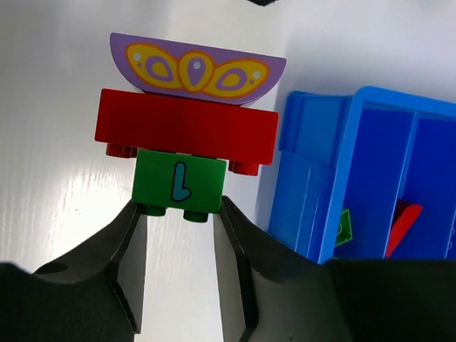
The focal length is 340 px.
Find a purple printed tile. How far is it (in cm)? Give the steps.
Location: (160, 66)
Edges: (113, 59), (275, 84)
Size in the image = sqrt((275 - 113)**2 + (84 - 59)**2) = 164 px
True size ~ 5.7 cm
Distance from the camera = focal length * true size / size in the image = 340 * 5.7 / 164 = 11.8 cm
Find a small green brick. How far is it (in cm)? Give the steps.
Location: (170, 180)
Edges: (134, 175), (222, 187)
Size in the image = sqrt((222 - 134)**2 + (187 - 175)**2) = 89 px
True size ~ 3.1 cm
Distance from the camera = focal length * true size / size in the image = 340 * 3.1 / 89 = 11.8 cm
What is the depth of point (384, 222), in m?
0.30
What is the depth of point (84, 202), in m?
0.26
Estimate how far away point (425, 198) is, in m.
0.34
